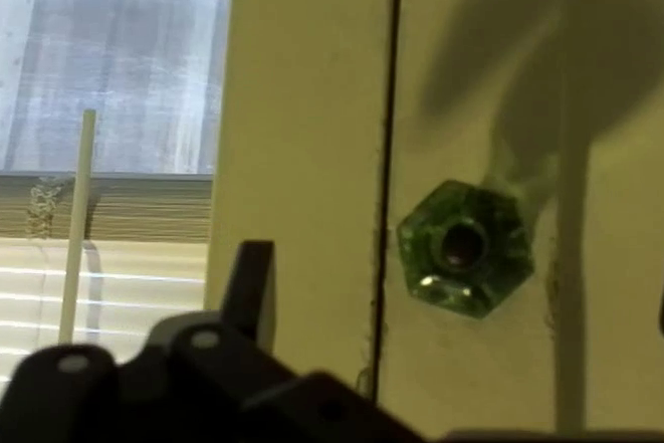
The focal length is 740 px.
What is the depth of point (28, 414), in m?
0.097
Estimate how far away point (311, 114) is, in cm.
19.2
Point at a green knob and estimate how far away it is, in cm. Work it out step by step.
Location: (464, 237)
Opposite edges: (398, 227), (533, 270)
Size in pixels = sqrt((533 - 398)^2 + (270 - 227)^2) = 142 px
True size: about 3.0 cm
Distance = focal length * true size / size in pixels = 740 * 3.0 / 142 = 15.6 cm
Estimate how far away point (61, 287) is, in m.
0.539
